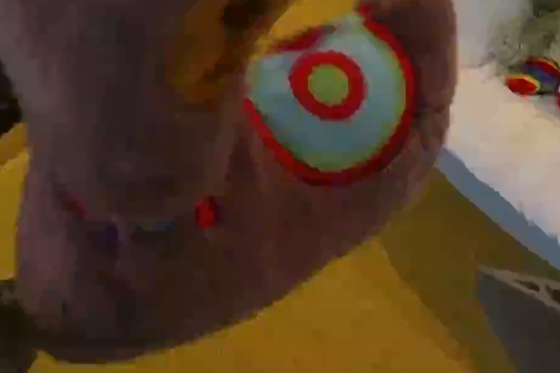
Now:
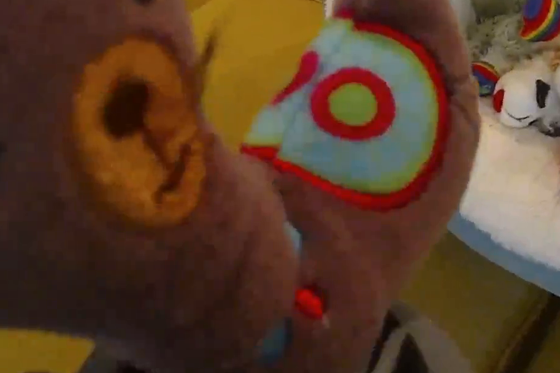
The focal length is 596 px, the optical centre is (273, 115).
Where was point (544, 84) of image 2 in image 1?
out of view
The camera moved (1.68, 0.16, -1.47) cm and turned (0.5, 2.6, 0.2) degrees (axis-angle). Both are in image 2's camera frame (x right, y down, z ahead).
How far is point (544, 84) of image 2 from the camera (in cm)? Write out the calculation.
Match in image 1: out of view, so can't triangulate
Estimated depth ≈ 36.4 cm
